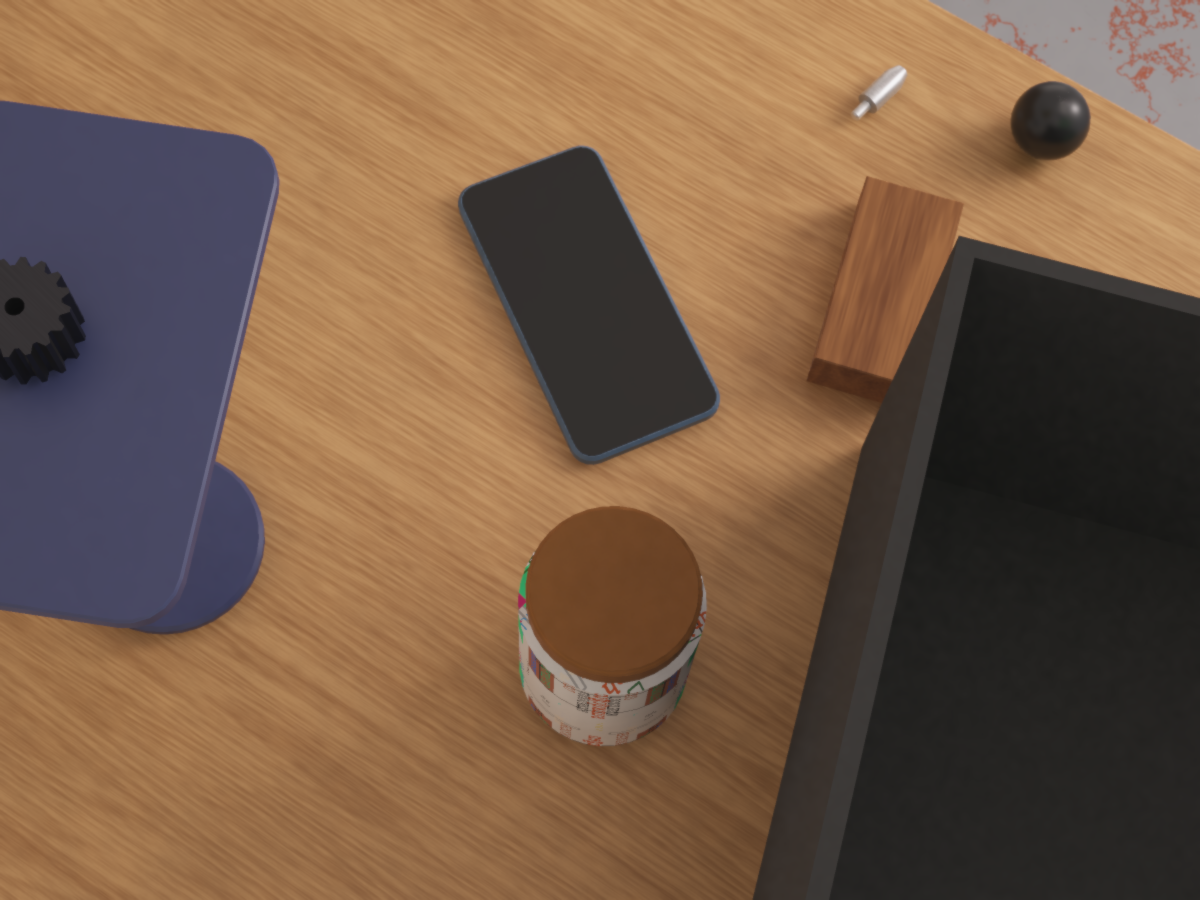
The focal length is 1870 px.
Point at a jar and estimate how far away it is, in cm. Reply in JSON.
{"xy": [609, 624], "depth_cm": 74.0}
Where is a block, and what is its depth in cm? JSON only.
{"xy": [882, 286], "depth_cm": 90.3}
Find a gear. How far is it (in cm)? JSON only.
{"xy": [36, 321], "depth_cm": 64.1}
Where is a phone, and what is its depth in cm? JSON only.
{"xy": [588, 305], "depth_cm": 91.6}
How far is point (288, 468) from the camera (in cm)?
88.9
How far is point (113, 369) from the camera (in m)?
0.66
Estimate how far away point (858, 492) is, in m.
0.85
